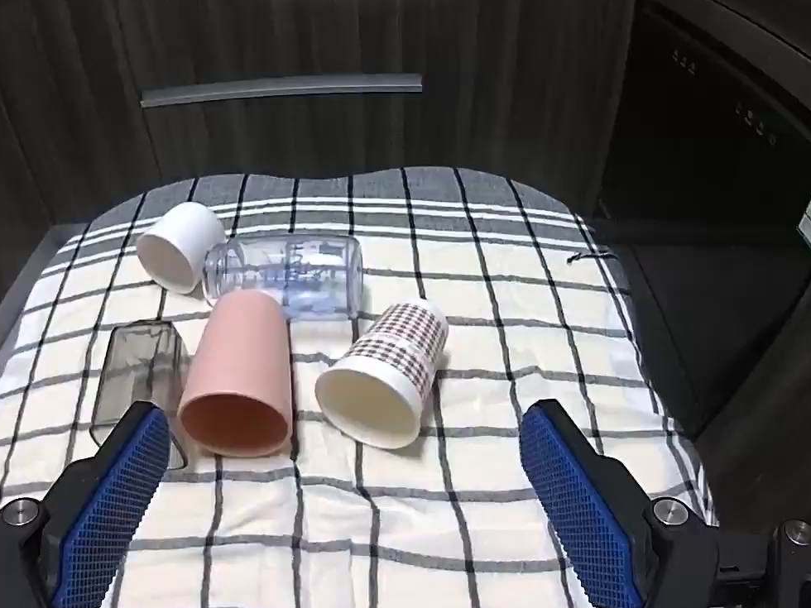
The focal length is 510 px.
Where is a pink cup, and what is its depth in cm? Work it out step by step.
Position in the image: (255, 337)
Endpoints: (236, 291), (236, 456)
Size in the image = 456 - 291 = 165 px
Actual size ≈ 12.0 cm
Depth = focal length * actual size / size in the image = 510 * 12.0 / 165 = 37.1 cm
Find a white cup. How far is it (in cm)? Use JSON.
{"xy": [172, 248], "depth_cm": 42.4}
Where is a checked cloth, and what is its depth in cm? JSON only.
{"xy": [338, 606], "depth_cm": 25.4}
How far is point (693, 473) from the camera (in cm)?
27.4
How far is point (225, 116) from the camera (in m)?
1.025
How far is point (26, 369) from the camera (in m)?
0.399
